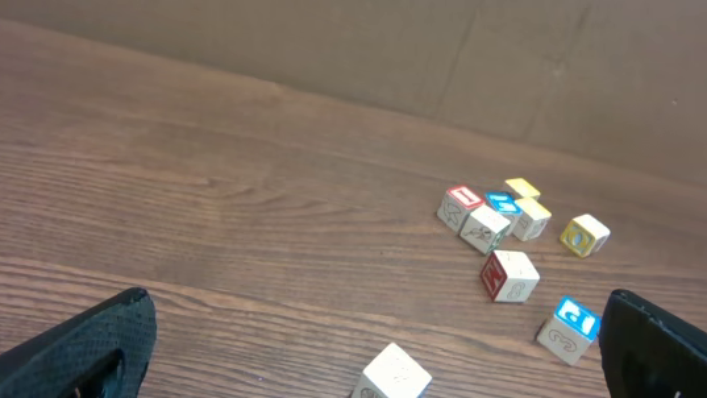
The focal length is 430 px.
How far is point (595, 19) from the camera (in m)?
0.567
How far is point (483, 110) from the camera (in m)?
0.631
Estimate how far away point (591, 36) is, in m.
0.578
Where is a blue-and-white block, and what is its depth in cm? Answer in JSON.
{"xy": [568, 334], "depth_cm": 30.4}
